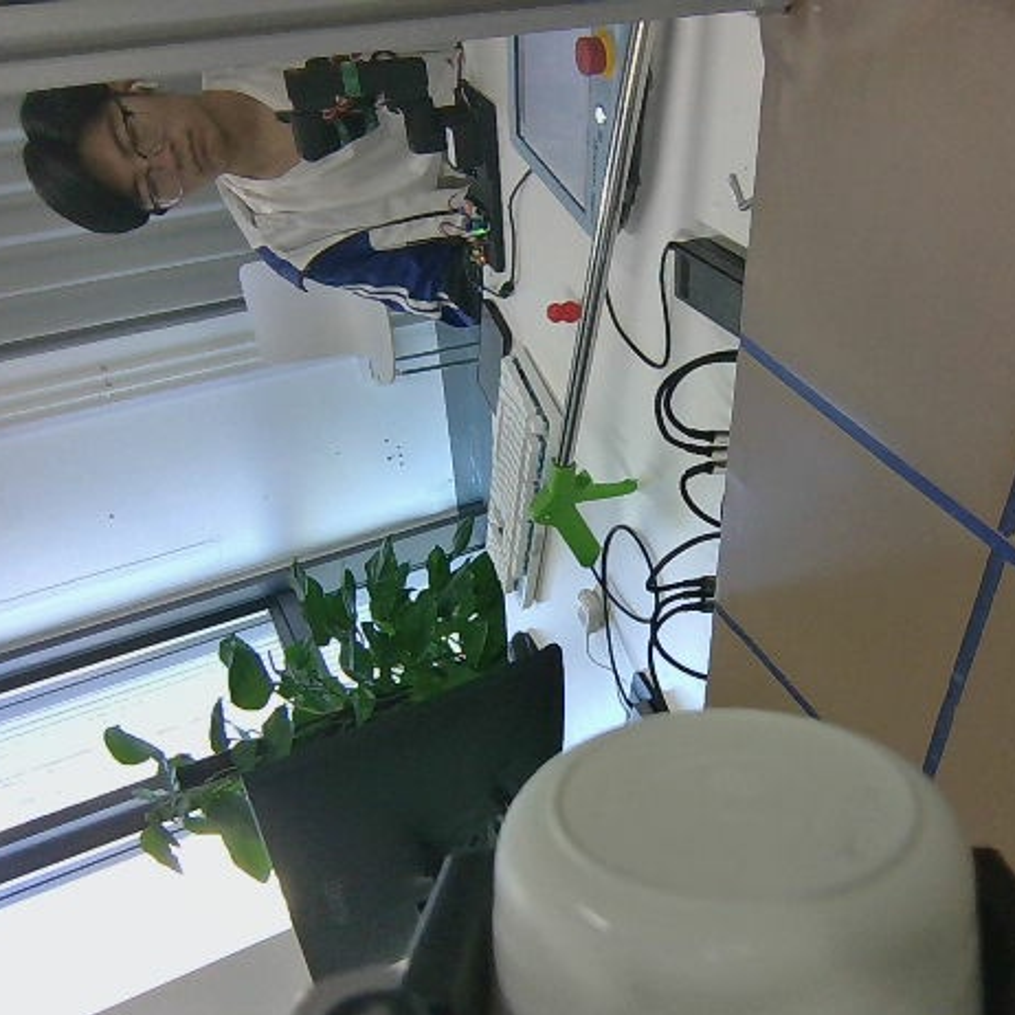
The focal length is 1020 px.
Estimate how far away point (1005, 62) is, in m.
0.428
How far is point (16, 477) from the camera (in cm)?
326.7
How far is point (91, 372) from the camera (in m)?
3.204
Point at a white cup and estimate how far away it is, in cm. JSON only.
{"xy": [726, 879], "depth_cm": 10.6}
